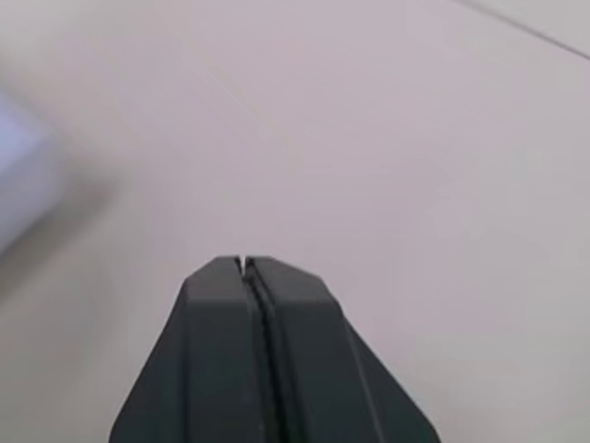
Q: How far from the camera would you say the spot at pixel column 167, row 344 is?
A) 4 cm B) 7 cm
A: B
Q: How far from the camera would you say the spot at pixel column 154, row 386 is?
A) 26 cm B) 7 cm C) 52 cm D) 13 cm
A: B
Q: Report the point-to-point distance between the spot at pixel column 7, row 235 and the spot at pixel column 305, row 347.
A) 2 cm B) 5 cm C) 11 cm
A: C
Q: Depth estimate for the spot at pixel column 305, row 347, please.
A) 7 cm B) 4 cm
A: A
